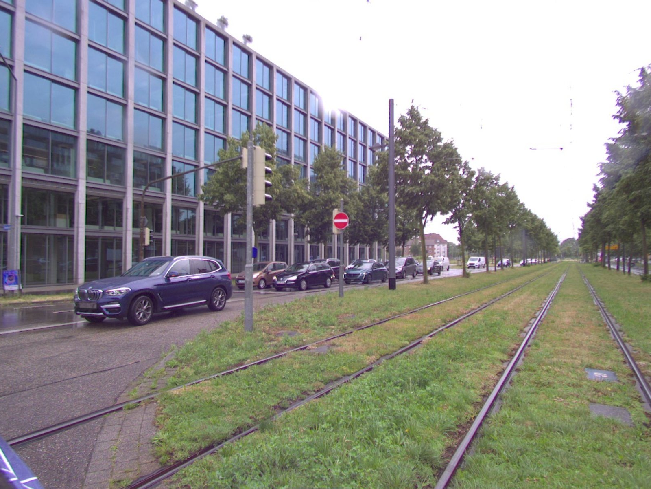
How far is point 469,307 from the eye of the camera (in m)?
13.4

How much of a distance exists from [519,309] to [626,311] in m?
2.92

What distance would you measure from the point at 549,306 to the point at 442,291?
23.3ft

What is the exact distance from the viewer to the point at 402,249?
55991mm

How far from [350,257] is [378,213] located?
23329 mm

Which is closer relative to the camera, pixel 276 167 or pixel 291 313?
pixel 291 313

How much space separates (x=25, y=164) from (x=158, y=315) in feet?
75.0

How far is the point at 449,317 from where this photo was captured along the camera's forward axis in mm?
11024

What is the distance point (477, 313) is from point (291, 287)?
1042 cm

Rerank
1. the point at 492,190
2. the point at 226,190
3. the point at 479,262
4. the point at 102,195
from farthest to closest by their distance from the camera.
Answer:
the point at 479,262, the point at 492,190, the point at 102,195, the point at 226,190

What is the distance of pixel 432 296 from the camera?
17.5 metres

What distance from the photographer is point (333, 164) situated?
3743cm

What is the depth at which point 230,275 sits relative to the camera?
13.1 meters

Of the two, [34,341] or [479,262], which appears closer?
[34,341]

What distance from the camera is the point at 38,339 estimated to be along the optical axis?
849cm

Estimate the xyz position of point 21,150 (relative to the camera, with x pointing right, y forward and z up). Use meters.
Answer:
(-19.74, 25.94, 5.95)

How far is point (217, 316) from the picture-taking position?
38.8 ft

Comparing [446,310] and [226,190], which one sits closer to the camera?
[446,310]

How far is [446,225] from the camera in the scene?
31.7 m

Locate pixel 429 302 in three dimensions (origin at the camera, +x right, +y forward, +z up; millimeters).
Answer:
(3729, 14607, -2034)

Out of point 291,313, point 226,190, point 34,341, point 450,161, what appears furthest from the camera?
point 226,190

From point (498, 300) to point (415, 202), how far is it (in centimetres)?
746

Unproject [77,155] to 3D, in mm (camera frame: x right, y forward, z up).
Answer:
(-18173, 29291, 6311)
